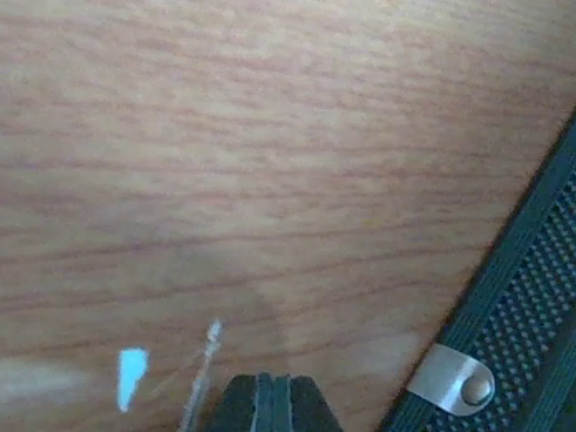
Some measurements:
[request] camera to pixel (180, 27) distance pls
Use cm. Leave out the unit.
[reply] 8.0
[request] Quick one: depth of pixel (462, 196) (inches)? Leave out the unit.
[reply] 5.1
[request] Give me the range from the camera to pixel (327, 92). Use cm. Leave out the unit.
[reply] 9.9
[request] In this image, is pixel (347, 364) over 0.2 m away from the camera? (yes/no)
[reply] no
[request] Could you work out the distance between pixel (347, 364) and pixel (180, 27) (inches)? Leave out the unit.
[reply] 2.5
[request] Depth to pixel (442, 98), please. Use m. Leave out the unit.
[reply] 0.119
